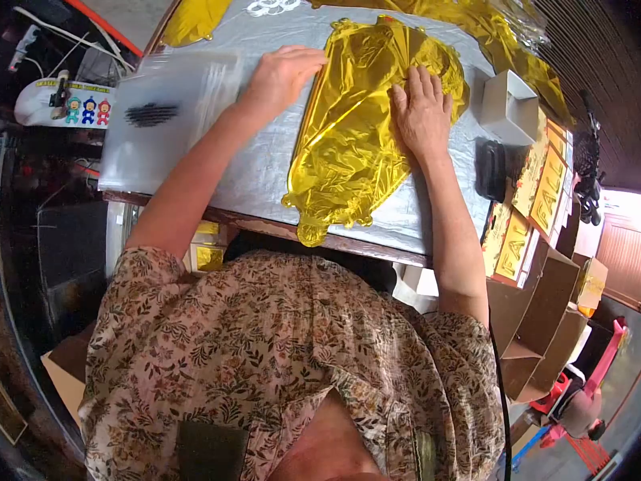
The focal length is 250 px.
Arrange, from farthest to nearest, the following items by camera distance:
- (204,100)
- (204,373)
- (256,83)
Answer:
1. (204,100)
2. (256,83)
3. (204,373)

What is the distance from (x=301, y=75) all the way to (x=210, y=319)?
0.32 meters

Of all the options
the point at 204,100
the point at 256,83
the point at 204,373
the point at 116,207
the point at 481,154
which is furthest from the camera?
the point at 116,207

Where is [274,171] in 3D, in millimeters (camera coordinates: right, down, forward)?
(-67, -100, 348)

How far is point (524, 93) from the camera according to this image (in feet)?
0.94

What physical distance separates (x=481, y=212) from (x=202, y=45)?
0.59 meters

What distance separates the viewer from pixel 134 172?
31.1cm

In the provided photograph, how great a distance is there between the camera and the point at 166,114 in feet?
0.97

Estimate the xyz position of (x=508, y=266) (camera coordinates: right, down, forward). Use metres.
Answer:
(0.373, 0.052, 0.385)

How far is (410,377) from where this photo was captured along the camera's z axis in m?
0.23

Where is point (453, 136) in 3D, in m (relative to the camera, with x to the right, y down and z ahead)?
(0.233, -0.179, 0.358)

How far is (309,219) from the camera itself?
0.35 m

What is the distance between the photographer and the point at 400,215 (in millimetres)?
372

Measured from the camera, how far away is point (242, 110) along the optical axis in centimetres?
26.7

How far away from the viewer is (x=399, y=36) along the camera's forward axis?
1.040 ft

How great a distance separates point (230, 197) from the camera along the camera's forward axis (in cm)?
34.2

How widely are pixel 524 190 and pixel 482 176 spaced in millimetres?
88

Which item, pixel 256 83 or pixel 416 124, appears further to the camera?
pixel 416 124

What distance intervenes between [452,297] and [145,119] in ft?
1.82

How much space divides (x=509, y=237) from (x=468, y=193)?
132 mm

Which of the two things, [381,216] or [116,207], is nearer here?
[381,216]

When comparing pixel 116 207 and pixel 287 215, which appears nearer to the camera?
pixel 287 215

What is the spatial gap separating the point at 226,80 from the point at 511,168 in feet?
1.72
